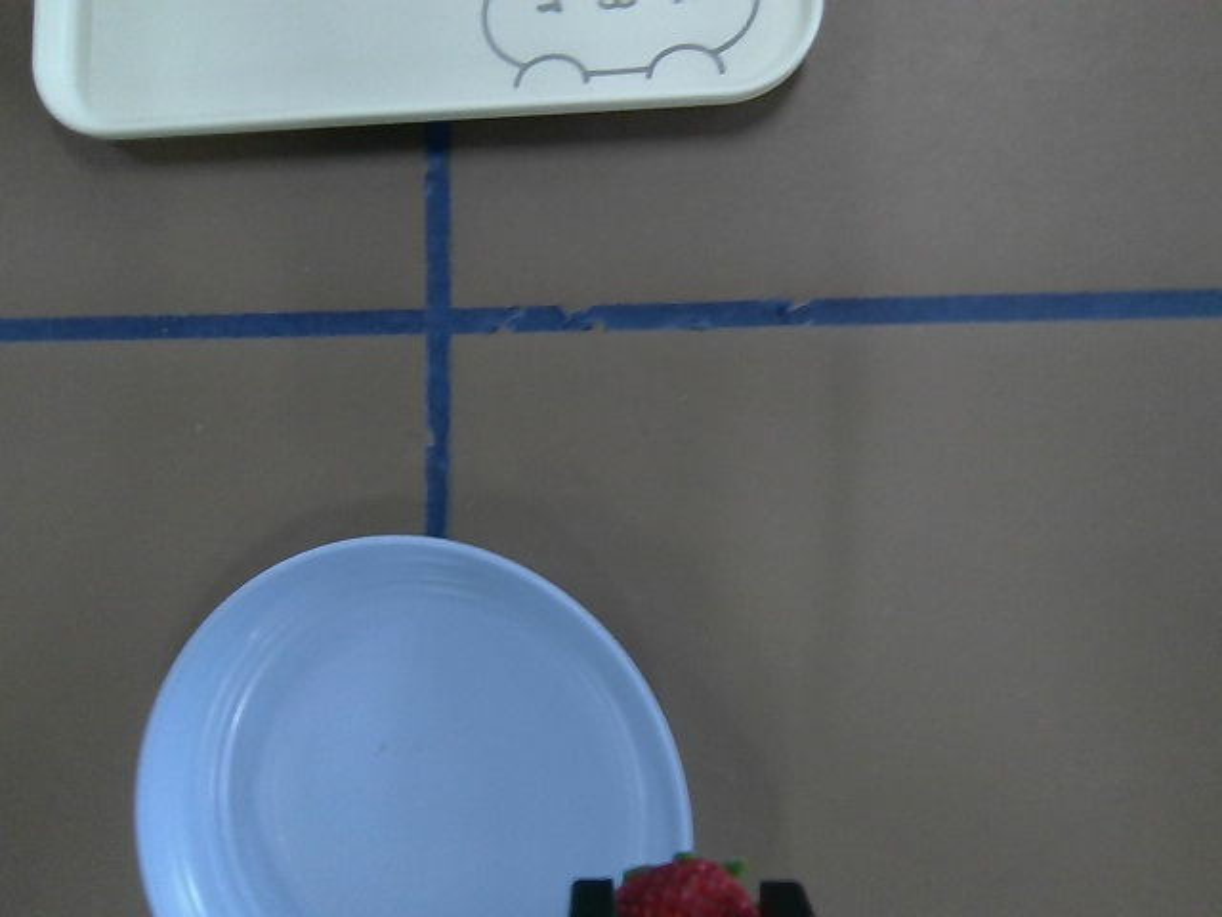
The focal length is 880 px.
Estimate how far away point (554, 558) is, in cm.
32.8
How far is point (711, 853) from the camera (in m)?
0.32
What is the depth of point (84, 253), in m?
0.36
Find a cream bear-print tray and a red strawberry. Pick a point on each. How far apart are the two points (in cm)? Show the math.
Cream bear-print tray: at (125, 67), depth ≈ 35.7 cm
Red strawberry: at (690, 887), depth ≈ 15.5 cm
Gap in the image plane ≈ 31.5 cm
Depth gap = 35.7 - 15.5 = 20.2 cm
Total distance = √(gap in the image plane² + depth gap²) = √(31.5² + 20.2²) = 37.4 cm
